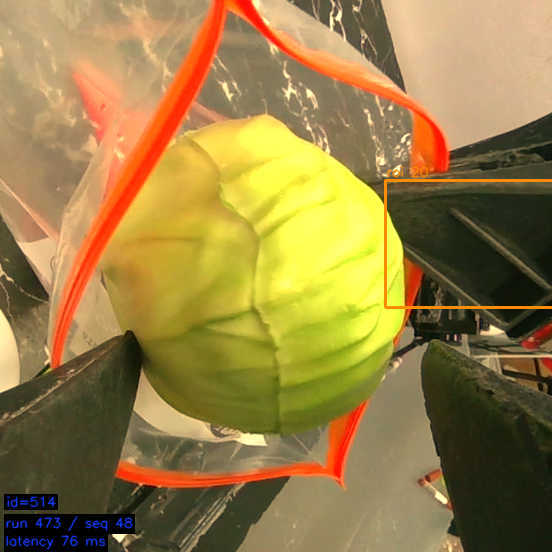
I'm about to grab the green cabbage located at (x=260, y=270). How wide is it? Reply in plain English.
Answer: It measures about 84 millimetres.
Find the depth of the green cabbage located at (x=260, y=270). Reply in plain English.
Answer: Close to 122 millimetres.
